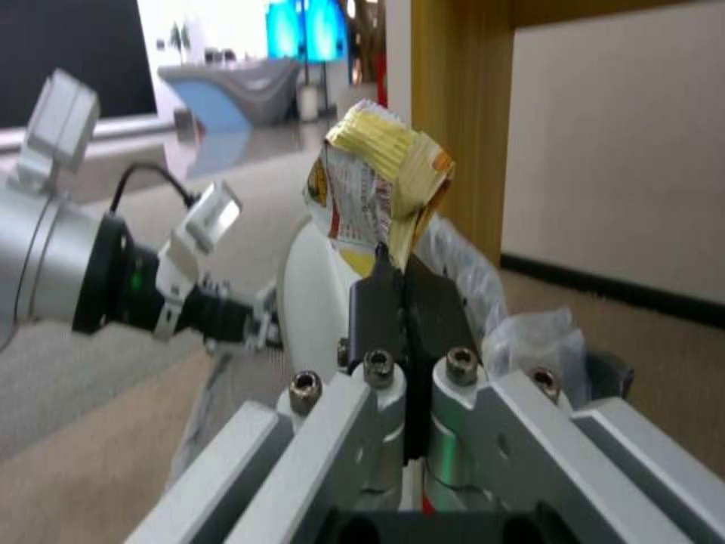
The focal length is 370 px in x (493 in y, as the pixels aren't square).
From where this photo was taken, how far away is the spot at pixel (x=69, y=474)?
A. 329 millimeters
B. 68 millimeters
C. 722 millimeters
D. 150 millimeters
C.

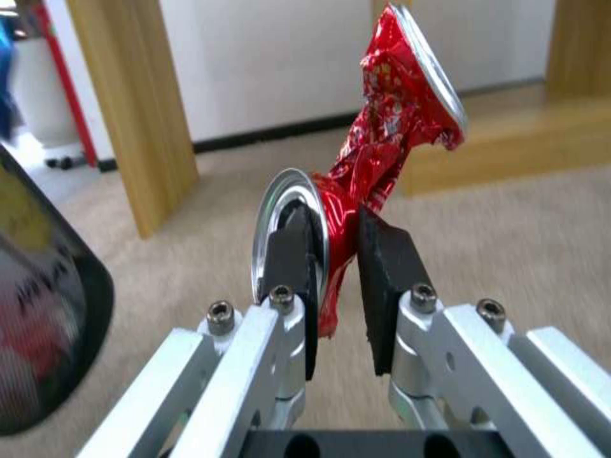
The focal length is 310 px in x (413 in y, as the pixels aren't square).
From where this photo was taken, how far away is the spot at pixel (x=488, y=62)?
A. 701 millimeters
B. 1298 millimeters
B.

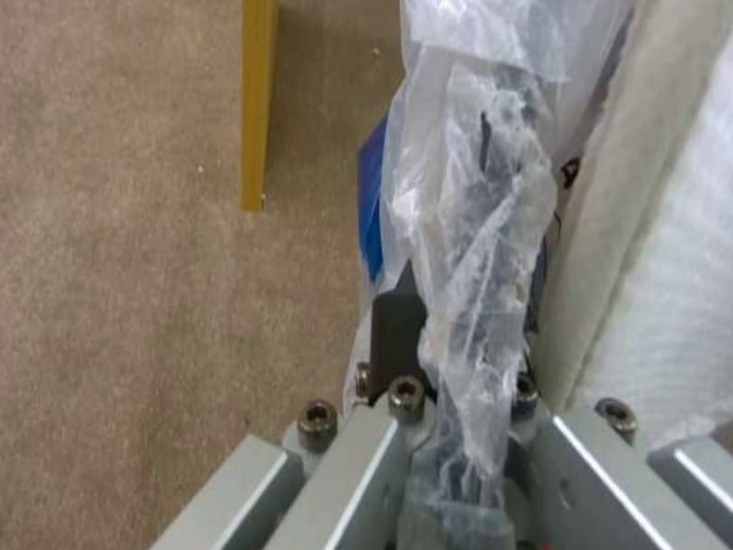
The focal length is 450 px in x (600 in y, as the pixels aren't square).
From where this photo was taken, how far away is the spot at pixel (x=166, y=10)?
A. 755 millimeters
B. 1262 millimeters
A.

